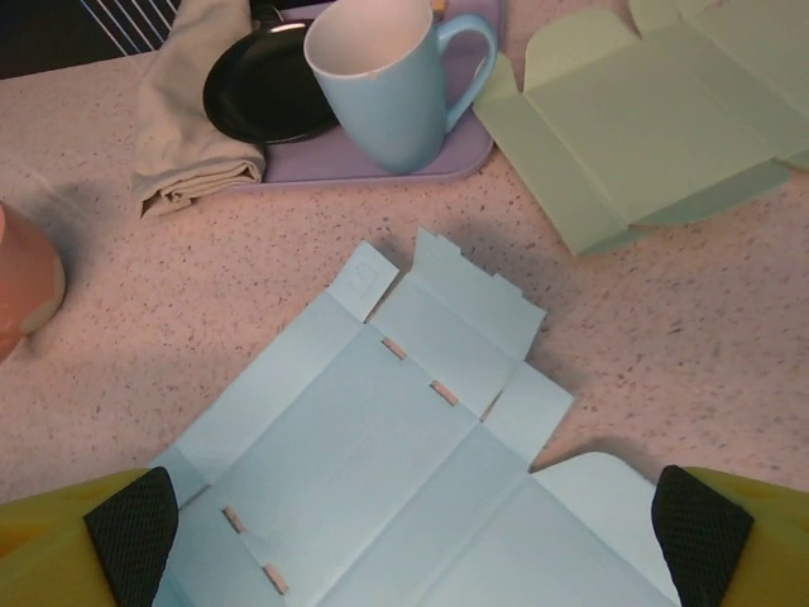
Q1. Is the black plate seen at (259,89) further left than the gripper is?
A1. yes

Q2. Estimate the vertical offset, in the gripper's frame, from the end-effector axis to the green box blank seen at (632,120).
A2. up by 3.8 cm

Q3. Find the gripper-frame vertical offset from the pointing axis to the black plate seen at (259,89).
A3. up by 5.4 cm

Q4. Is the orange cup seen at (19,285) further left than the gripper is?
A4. yes

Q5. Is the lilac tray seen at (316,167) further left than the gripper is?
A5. yes

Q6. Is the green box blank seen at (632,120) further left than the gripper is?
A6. no

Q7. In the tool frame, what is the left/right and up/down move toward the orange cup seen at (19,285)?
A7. left by 29.3 cm, down by 7.5 cm

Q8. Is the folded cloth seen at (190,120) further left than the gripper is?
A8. yes

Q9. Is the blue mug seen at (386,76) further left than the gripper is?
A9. yes

